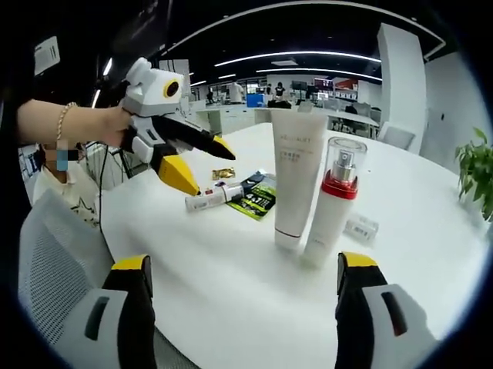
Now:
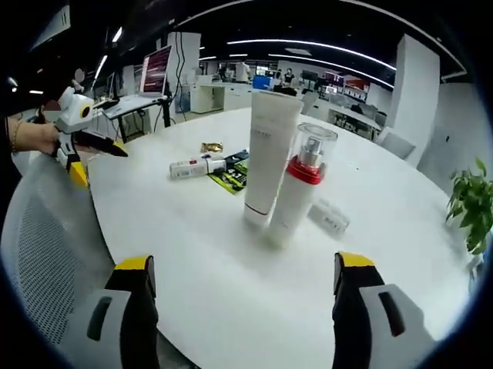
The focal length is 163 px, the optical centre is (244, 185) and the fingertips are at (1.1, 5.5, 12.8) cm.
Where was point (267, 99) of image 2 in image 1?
[290, 118]
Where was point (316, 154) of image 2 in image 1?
[348, 168]
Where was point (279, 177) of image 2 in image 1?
[311, 197]
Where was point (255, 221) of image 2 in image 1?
[287, 245]
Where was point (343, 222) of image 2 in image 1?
[372, 228]
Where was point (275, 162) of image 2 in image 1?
[305, 182]
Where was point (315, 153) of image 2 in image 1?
[347, 167]
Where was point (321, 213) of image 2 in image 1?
[351, 224]
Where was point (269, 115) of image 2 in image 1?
[295, 134]
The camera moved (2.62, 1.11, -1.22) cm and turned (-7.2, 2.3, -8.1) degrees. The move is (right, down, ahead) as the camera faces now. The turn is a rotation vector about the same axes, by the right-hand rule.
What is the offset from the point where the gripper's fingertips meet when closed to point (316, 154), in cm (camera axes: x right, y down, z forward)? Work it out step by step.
Same point in image 1: (348, 168)
Lens distortion: too large to triangulate
Depth by eye ≈ 14.1 cm
Right of the camera ≈ 6.8 cm
Down from the camera ≈ -2.9 cm
Offset = (right, down, depth) − fingertips = (6.8, -2.9, 14.1) − (1.1, 5.5, 12.8) = (5.7, -8.4, 1.3) cm
If I closed now, would that point be between the fingertips? no
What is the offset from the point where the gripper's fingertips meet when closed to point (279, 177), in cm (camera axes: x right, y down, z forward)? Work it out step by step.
Same point in image 1: (311, 197)
Lens distortion: too large to triangulate
Depth by eye ≈ 19.4 cm
Right of the camera = (x − centre x) × depth / focal length = (279 − 244) × 19.4 / 163 = 4.2 cm
Down from the camera = (y − centre y) × depth / focal length = (177 − 185) × 19.4 / 163 = -1.0 cm
Offset = (right, down, depth) − fingertips = (4.2, -1.0, 19.4) − (1.1, 5.5, 12.8) = (3.1, -6.5, 6.6) cm
If I closed now, would that point be between the fingertips? no
